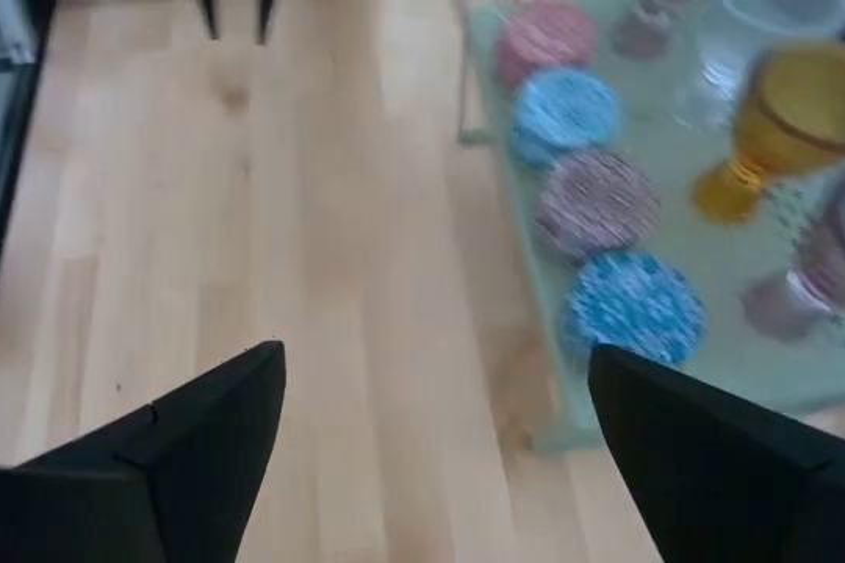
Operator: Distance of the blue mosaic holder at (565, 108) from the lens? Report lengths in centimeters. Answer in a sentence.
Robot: The range from the camera to the blue mosaic holder at (565, 108) is 29.1 cm.
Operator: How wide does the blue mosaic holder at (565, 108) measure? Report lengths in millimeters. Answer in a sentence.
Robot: The blue mosaic holder at (565, 108) is roughly 59 mm across.
